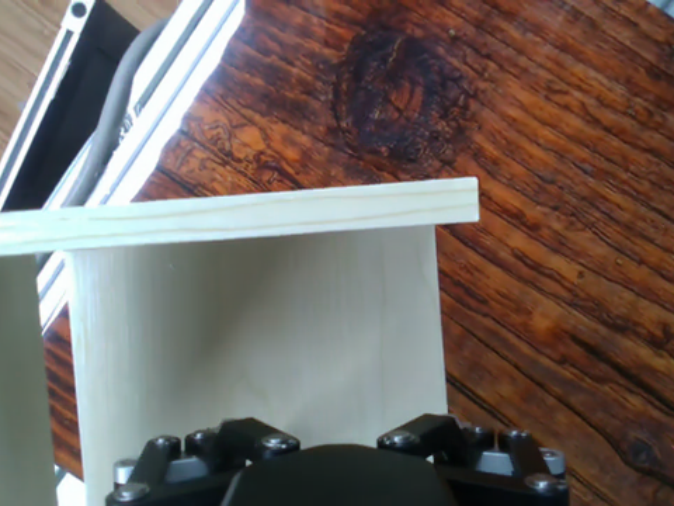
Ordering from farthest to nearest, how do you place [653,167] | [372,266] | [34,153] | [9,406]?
[34,153] → [653,167] → [372,266] → [9,406]

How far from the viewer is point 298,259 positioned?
0.289 m

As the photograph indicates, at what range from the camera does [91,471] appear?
0.985 ft

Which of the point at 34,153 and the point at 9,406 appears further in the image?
the point at 34,153

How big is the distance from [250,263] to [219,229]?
4.83 inches

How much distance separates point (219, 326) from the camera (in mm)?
293

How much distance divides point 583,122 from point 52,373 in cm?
50.4

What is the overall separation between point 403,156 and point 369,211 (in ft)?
1.260

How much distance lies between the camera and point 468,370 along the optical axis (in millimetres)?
544

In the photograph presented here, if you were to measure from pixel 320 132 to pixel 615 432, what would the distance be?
35.8 centimetres

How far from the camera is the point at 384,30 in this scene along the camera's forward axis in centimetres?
53.3

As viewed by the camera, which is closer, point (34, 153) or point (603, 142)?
point (603, 142)

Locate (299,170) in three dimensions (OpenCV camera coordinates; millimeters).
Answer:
(-32, -70, 543)

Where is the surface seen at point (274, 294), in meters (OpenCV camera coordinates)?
(-0.029, 0.019, 0.291)

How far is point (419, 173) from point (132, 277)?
0.304 m

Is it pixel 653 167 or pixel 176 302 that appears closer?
pixel 176 302

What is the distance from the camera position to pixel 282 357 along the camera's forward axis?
29.2 cm

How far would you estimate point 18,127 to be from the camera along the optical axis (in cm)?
60.1

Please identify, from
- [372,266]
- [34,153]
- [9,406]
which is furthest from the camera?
[34,153]

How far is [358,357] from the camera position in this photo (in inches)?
11.38

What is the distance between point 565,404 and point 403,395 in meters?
0.308

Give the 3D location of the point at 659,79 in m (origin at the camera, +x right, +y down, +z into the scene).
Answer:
(0.268, -0.144, 0.523)

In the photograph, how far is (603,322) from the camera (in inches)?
21.08
